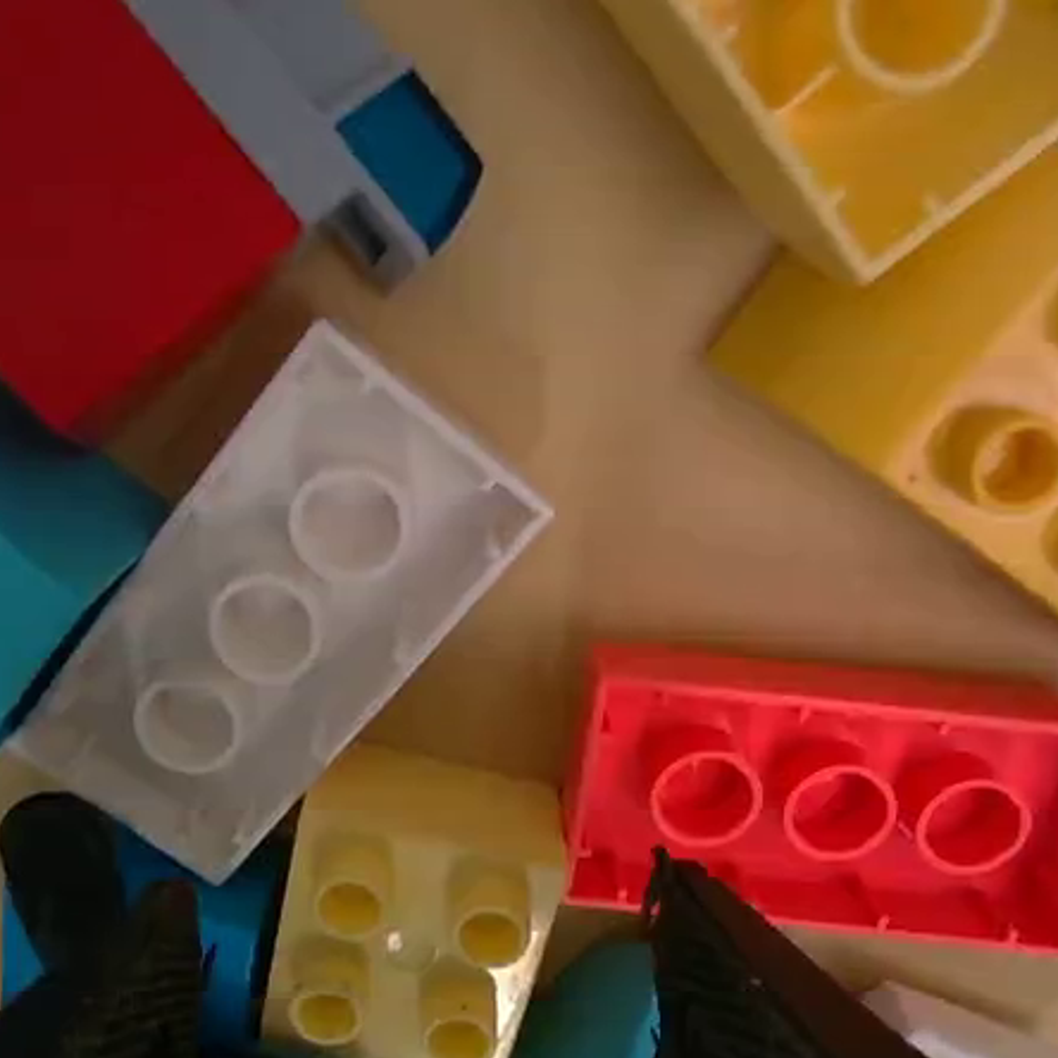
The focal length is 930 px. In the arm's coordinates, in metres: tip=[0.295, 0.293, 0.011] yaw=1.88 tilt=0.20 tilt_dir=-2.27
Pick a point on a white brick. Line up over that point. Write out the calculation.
White brick: at (284, 596)
Going straight down, the gripper lands at: (442, 826)
Error right in the image ≈ -0.018 m
Error up in the image ≈ 0.028 m
Image right, in the arm's axes = (cos(yaw), sin(yaw)) = (cos(1.88), sin(1.88)) = (-0.304, 0.953)
Image up, in the arm's axes = (-sin(yaw), cos(yaw)) = (-0.953, -0.304)
Move = error right × image right + error up × image up = -0.018 × (-0.304, 0.953) + 0.028 × (-0.953, -0.304) = (-0.021, -0.026) m
New position = tip + move = (0.295, 0.293) + (-0.021, -0.026) = (0.274, 0.267) m
Distance to move = √((-0.021)² + (-0.026)²) = 0.033 m
Already lined up (within 0.02 m)? 0.033 ≥ 0.02, so no
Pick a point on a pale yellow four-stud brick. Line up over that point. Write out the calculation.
Pale yellow four-stud brick: at (418, 920)
Going straight down, the gripper lands at: (442, 826)
Error right in the image ≈ -0.003 m
Error up in the image ≈ -0.013 m
Image right, in the arm's axes = (cos(yaw), sin(yaw)) = (cos(1.88), sin(1.88)) = (-0.304, 0.953)
Image up, in the arm's axes = (-sin(yaw), cos(yaw)) = (-0.953, -0.304)
Move = error right × image right + error up × image up = -0.003 × (-0.304, 0.953) + (-0.013) × (-0.953, -0.304) = (0.013, 0.001) m
New position = tip + move = (0.295, 0.293) + (0.013, 0.001) = (0.308, 0.294) m
Distance to move = √(0.013² + 0.001²) = 0.013 m
Already lined up (within 0.02 m)? 0.013 < 0.02, so yes
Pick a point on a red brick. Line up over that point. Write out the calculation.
Red brick: at (835, 797)
Going straight down, the gripper lands at: (442, 826)
Error right in the image ≈ 0.048 m
Error up in the image ≈ 0.000 m
Image right, in the arm's axes = (cos(yaw), sin(yaw)) = (cos(1.88), sin(1.88)) = (-0.304, 0.953)
Image up, in the arm's axes = (-sin(yaw), cos(yaw)) = (-0.953, -0.304)
Move = error right × image right + error up × image up = 0.048 × (-0.304, 0.953) + 0.000 × (-0.953, -0.304) = (-0.015, 0.046) m
New position = tip + move = (0.295, 0.293) + (-0.015, 0.046) = (0.280, 0.339) m
Distance to move = √((-0.015)² + 0.046²) = 0.048 m
Already lined up (within 0.02 m)? 0.048 ≥ 0.02, so no
